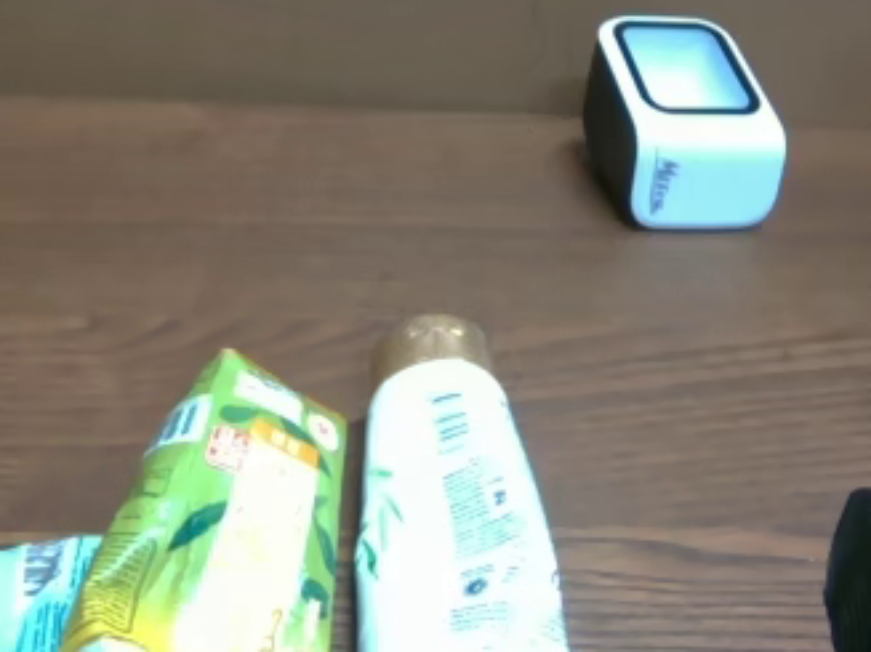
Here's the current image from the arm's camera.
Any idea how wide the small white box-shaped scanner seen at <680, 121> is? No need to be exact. 4 inches
